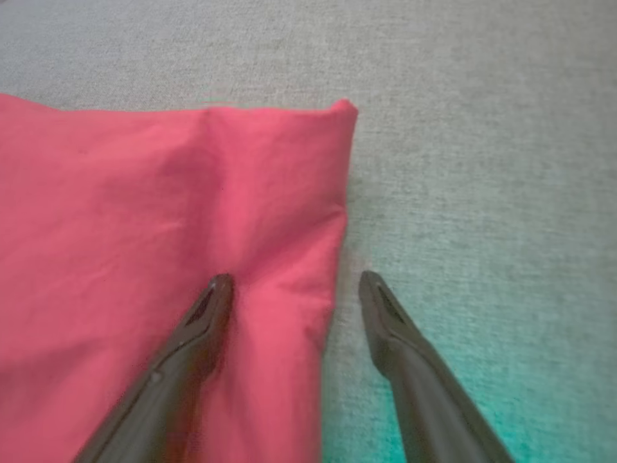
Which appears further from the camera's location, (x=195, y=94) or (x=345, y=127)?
(x=195, y=94)

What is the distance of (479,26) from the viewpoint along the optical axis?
0.148 meters

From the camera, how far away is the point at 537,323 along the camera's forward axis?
0.089m

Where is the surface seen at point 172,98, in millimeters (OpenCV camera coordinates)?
(-65, -64, 152)

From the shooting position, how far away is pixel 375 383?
0.087 meters

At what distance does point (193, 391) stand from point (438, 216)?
8.9cm

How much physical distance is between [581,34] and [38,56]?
11.95 inches

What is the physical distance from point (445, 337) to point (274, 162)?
72 millimetres

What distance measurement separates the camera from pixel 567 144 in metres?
0.113

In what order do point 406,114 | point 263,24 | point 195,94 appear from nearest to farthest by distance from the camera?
point 406,114 → point 195,94 → point 263,24

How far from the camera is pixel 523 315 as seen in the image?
0.090m

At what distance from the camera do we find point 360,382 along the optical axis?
0.288 ft

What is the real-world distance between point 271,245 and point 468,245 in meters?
0.061

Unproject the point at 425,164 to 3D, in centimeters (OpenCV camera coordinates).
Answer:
(4.1, -2.3, 11.5)

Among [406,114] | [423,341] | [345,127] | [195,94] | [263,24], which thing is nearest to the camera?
[423,341]

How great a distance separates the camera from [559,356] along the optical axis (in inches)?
3.34

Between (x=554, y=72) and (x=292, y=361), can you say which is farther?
(x=554, y=72)

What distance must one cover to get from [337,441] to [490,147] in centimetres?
10.9

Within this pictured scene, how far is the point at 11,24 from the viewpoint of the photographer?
24.8cm

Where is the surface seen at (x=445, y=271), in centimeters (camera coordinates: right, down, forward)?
(4.2, 1.2, 9.8)

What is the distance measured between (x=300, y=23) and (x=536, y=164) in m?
0.128

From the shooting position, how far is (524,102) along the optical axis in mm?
124

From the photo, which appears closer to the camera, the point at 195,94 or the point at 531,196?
the point at 531,196
